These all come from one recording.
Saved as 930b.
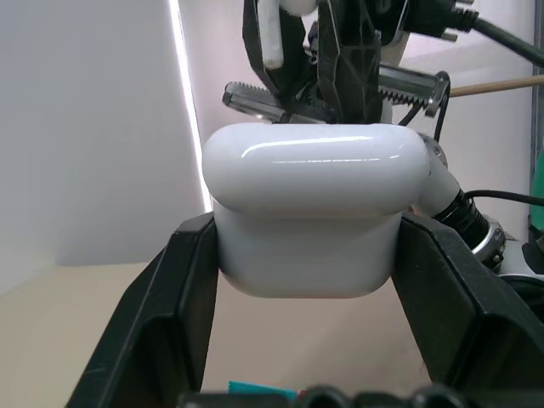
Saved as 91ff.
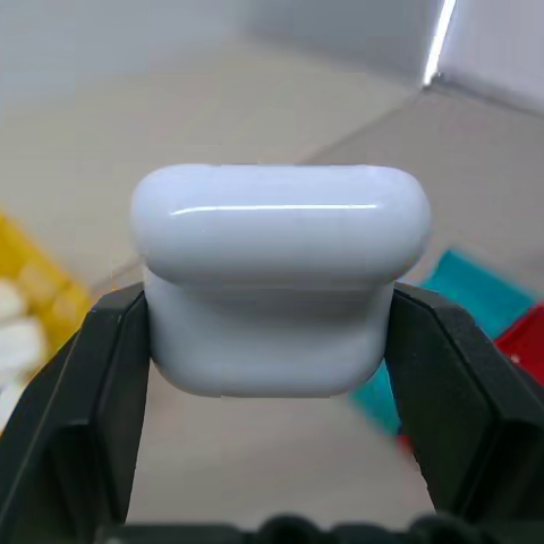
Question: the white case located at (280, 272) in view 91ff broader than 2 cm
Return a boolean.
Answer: true

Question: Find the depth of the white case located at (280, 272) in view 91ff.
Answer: It's roughly 7.4 cm from the lens.

